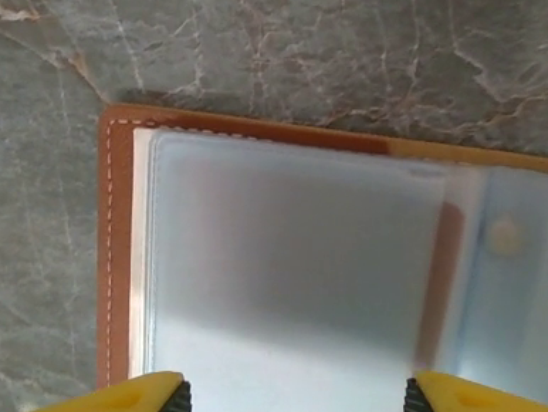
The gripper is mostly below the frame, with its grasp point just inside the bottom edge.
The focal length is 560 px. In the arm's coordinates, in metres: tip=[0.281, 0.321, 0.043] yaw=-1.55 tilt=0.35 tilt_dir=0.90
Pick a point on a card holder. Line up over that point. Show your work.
Card holder: pixel (304, 262)
Going straight down, the gripper lands at: (325, 336)
Gap right in the picture ~ -0.005 m
Gap up in the picture ~ 0.016 m
Picture right, in the arm's axes = (cos(yaw), sin(yaw)) = (cos(-1.55), sin(-1.55)) = (0.021, -1.000)
Picture up, in the arm's axes = (-sin(yaw), cos(yaw)) = (1.000, 0.021)
Move = gap right * picture right + gap up * picture up = -0.005 * (0.021, -1.000) + 0.016 * (1.000, 0.021) = (0.016, 0.005) m
Target = tip + move = (0.281, 0.321) + (0.016, 0.005) = (0.297, 0.326) m
Length of the move = sqrt(0.016**2 + 0.005**2) = 0.017 m
Lined up before the move (within 0.02 m)? 0.017 < 0.02, so yes
